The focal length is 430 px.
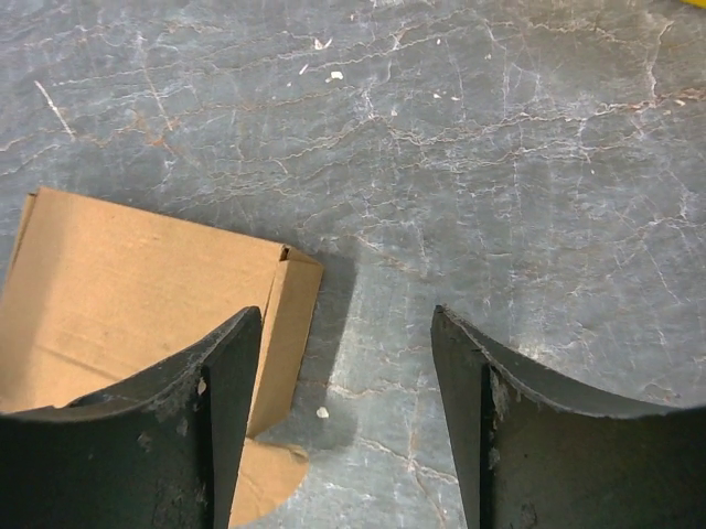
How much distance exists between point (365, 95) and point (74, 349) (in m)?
0.219

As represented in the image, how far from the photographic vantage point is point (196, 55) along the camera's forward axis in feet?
0.977

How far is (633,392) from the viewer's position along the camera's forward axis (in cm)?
20.6

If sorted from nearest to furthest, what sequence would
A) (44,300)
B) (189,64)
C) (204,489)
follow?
(204,489) < (44,300) < (189,64)

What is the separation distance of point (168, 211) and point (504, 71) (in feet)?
0.748

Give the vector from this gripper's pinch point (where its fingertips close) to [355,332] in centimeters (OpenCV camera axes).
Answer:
(0.5, 2.0, 9.8)

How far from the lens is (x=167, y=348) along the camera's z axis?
0.216 m

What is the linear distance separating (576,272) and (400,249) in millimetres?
91

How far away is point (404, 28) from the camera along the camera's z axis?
0.838 ft

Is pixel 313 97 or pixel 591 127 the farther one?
pixel 313 97

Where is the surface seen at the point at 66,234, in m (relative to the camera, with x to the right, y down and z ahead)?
(-0.163, -0.018, 0.245)

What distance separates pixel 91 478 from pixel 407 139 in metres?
0.228

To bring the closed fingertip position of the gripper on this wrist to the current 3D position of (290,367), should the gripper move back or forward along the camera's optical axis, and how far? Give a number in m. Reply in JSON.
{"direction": "forward", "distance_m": 0.088}

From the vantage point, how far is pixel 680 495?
4.3 cm

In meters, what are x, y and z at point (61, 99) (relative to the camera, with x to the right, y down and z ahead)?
(-0.226, -0.129, 0.332)

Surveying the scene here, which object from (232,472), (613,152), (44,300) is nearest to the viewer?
(232,472)

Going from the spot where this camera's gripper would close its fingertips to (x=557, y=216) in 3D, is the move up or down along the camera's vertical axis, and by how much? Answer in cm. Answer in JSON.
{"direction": "up", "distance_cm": 4.3}

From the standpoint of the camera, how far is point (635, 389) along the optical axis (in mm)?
205

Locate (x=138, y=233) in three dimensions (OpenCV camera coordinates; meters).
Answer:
(-0.114, -0.017, 0.230)

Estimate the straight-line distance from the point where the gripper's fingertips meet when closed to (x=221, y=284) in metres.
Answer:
0.088

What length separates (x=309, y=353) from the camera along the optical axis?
0.255 m

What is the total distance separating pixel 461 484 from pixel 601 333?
14.1 cm

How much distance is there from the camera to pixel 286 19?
0.280 meters

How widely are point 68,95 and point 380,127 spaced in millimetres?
252

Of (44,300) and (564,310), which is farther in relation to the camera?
(44,300)

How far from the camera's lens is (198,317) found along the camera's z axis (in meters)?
0.213

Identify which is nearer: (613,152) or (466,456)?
(466,456)
